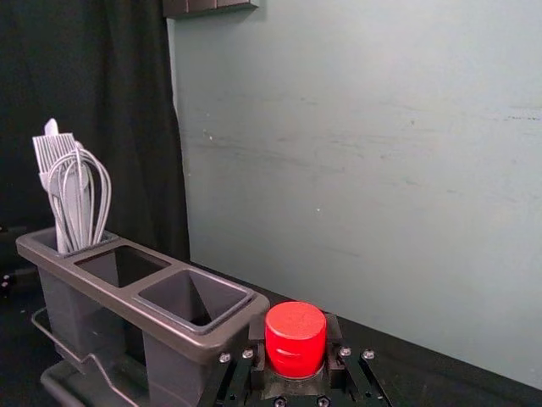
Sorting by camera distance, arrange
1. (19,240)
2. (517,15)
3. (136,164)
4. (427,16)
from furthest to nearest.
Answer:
(136,164)
(427,16)
(517,15)
(19,240)

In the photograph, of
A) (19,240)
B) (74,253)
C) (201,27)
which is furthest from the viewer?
(201,27)

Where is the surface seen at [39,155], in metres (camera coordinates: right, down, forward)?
(-0.190, -0.040, 0.272)

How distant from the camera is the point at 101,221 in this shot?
0.916ft

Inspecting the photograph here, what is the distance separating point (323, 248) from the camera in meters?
0.781

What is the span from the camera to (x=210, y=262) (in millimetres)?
1005

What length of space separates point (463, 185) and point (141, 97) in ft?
2.507

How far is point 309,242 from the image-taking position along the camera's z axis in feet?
2.621

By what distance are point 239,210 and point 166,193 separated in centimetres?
22.3

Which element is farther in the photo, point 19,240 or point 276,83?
point 276,83

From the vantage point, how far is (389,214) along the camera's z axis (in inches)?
26.73

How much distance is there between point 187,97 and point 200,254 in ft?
1.511

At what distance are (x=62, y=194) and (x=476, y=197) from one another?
2.045ft

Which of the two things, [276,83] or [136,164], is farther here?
[136,164]

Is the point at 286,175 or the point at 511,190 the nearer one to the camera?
the point at 511,190

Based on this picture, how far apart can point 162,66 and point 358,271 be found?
2.300ft

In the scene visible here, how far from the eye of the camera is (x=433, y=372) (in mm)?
361

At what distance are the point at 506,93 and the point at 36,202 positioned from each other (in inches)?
38.51

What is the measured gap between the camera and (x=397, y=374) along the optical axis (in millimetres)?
358

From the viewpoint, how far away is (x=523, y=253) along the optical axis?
57.1cm

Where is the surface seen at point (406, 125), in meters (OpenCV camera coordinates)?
(0.253, -0.146, 0.620)

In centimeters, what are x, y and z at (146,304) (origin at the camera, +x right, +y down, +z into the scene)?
(-7.4, 6.0, 19.8)

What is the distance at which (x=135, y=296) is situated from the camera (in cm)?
20.6
